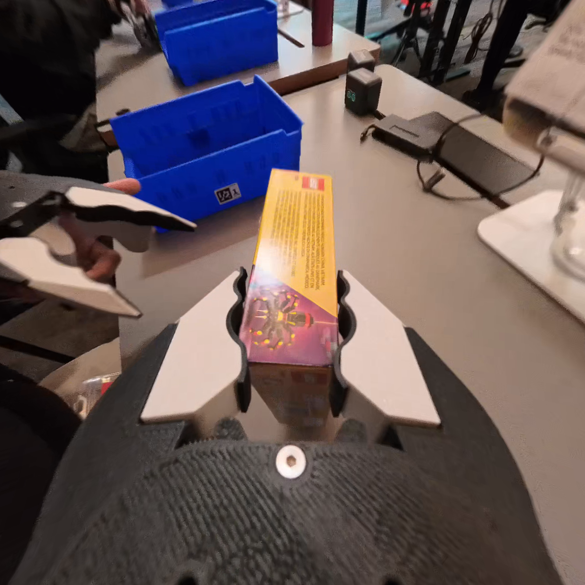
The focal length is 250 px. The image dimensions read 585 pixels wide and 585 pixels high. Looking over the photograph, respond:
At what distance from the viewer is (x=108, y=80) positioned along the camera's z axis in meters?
0.72

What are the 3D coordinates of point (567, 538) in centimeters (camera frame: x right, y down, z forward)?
(21.7, 19.4, 19.4)

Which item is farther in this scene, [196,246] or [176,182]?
[196,246]

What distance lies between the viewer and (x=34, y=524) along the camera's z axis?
221mm

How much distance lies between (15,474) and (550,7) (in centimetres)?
236.0

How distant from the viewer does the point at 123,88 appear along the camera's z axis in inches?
26.71

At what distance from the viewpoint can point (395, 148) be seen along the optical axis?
0.47 meters

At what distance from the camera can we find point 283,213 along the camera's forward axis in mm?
142

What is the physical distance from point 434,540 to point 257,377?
0.08m

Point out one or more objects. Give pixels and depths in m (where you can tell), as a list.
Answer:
- grey table [411,285]: 0.323 m
- blue bin [202,148]

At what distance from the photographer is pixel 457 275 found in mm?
323

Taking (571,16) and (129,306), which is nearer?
(129,306)

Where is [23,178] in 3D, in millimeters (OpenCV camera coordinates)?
(-216, -92, 198)

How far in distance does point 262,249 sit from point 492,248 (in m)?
0.36

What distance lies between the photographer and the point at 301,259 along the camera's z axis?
0.12 meters

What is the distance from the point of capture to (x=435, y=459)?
0.05m

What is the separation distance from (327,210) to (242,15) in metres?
0.75
